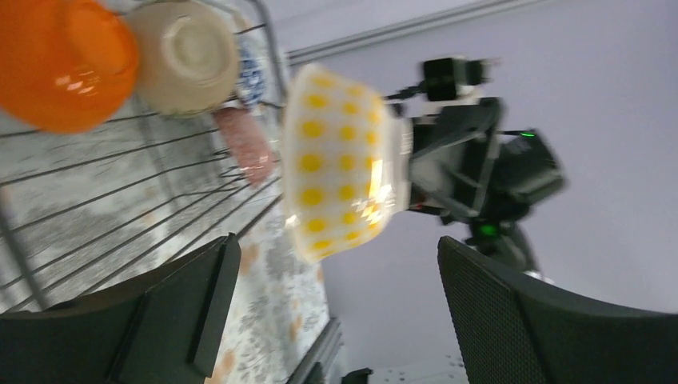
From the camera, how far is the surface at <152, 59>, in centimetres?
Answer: 29.1
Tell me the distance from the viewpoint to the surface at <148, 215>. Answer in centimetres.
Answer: 36.5
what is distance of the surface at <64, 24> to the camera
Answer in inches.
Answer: 8.8
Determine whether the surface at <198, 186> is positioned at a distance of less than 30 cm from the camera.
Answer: No.
